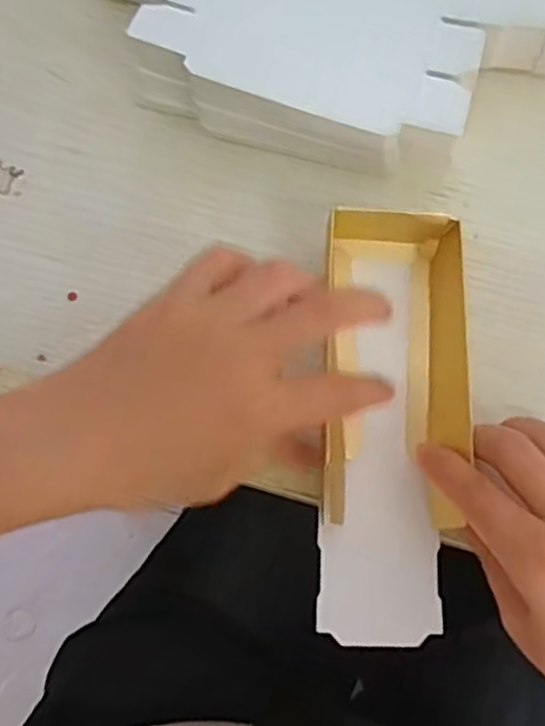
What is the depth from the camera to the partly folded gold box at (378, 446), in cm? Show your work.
Edges: (404, 211), (389, 648)
Actual span parallel to the image plane ≈ 19.1 cm
Span in the image = √((404 - 389)² + (648 - 211)²) = 437 px
Focal length ≈ 720 px
Depth = focal length · actual span / span in the image = 720 · 19.1 / 437 = 31.5 cm
